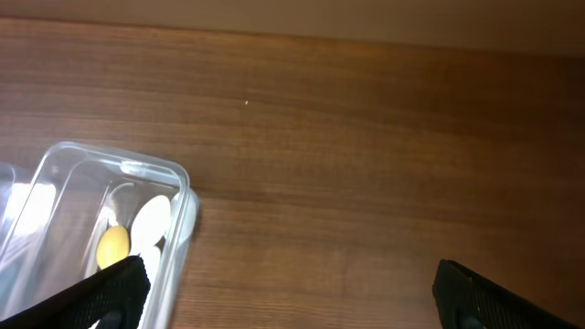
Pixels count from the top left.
From the camera's point of view, which is nearer: pixel (x=89, y=308) or pixel (x=28, y=223)? Answer in a sentence.

From the camera's viewpoint, the closer of pixel (x=89, y=308) and pixel (x=28, y=223) is pixel (x=89, y=308).

From the camera's point of view, which is nearer: pixel (x=459, y=296) or pixel (x=361, y=23)? Answer in a sentence.

From the camera's viewpoint, the closer of pixel (x=459, y=296) and pixel (x=361, y=23) is pixel (x=459, y=296).

From the camera's point of view, which is nearer: pixel (x=470, y=197) or pixel (x=487, y=297)? Answer in a sentence.

From the camera's viewpoint, the closer of pixel (x=470, y=197) and pixel (x=487, y=297) is pixel (x=487, y=297).

I'd like the distance from the camera to pixel (x=460, y=30). Answer in millimeters. No need to be exact. Answer in a sentence.

From where the picture was taken, pixel (x=460, y=30) is about 404 mm away.

what's the real distance pixel (x=487, y=297) to pixel (x=89, y=308)
Answer in millimeters. No need to be exact. Answer in a sentence.

Taking depth into account, pixel (x=487, y=297) and pixel (x=89, y=308) are 94 mm apart.

